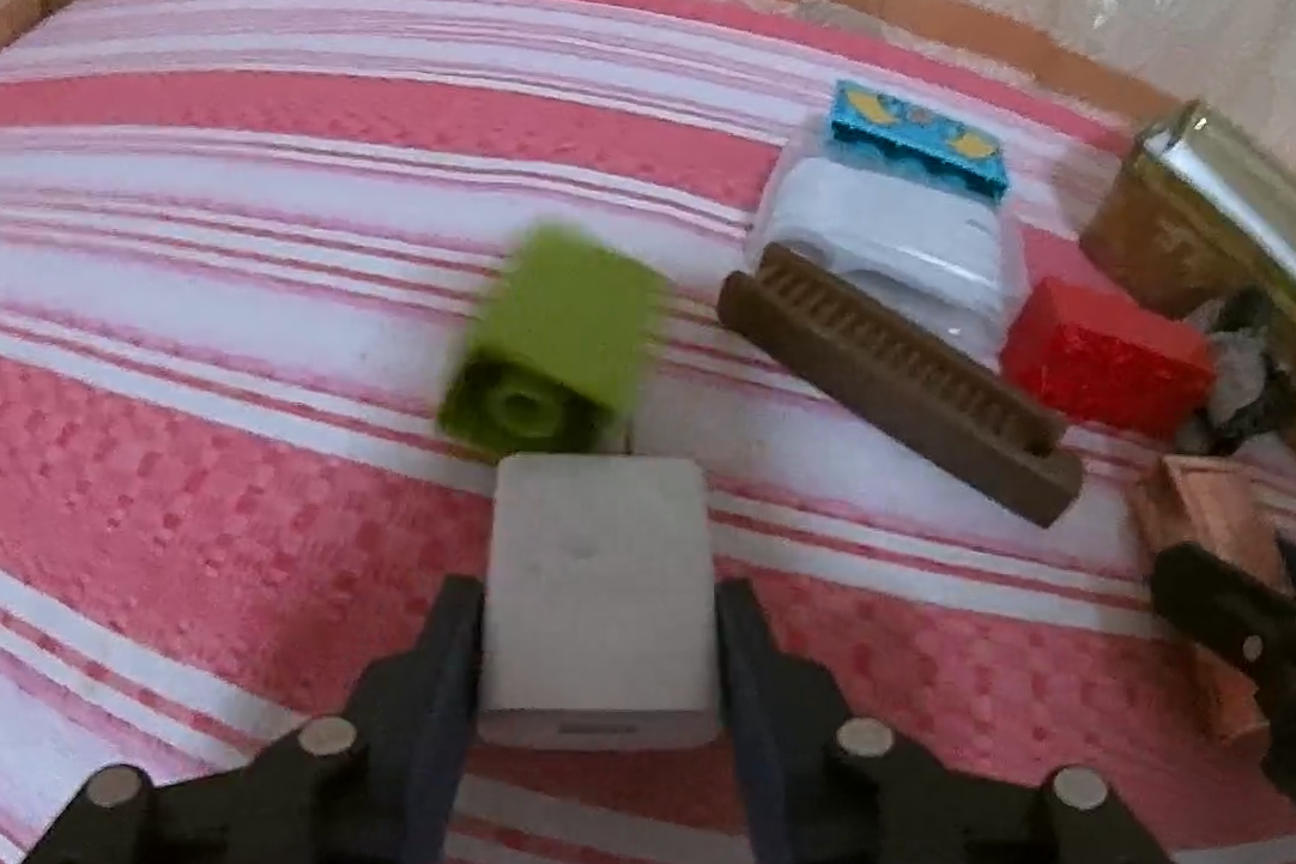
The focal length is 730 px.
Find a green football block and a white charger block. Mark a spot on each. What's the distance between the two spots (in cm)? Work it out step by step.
Green football block: at (555, 345), depth ≈ 12.6 cm
White charger block: at (601, 632), depth ≈ 10.6 cm
Difference in the image plane ≈ 4.5 cm
Depth difference = 12.6 − 10.6 = 2.0 cm
Total distance = √(difference in the image plane² + depth difference²) = √(4.5² + 2.0²) = 4.9 cm
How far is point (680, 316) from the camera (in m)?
0.185
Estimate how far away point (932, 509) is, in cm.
15.4
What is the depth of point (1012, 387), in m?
0.161
